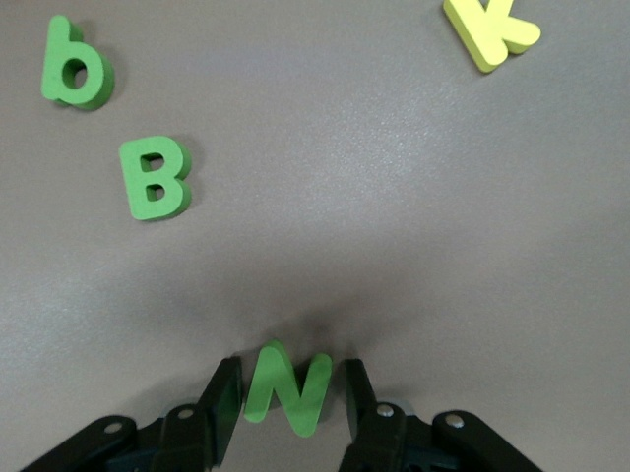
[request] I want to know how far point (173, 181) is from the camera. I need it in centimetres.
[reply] about 14.6 centimetres
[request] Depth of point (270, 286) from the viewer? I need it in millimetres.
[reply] about 153 millimetres
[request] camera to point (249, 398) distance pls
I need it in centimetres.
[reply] about 15.0 centimetres
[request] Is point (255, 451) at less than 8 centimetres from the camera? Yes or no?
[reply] no
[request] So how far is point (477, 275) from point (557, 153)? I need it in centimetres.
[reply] about 5.6 centimetres
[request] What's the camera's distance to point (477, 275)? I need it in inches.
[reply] about 5.9 inches
